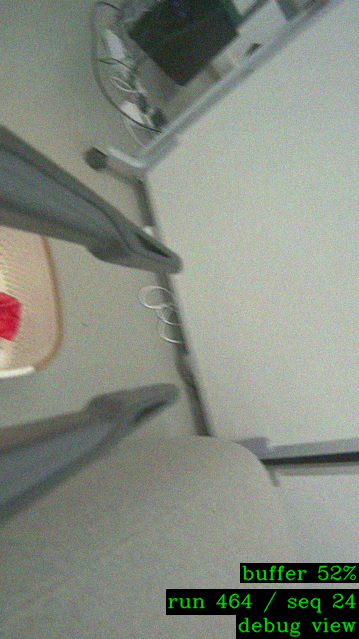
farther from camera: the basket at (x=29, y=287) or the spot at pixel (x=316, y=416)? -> the spot at pixel (x=316, y=416)
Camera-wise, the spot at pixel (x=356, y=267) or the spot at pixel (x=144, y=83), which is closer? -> the spot at pixel (x=356, y=267)
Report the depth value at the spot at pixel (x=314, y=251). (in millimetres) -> 643 mm
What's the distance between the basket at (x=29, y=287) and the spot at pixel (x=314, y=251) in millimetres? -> 604 mm
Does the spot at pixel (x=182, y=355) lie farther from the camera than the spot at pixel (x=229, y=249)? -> yes
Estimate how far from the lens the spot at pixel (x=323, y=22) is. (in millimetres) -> 642 mm
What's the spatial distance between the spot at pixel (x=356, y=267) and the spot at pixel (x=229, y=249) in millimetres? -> 318 mm
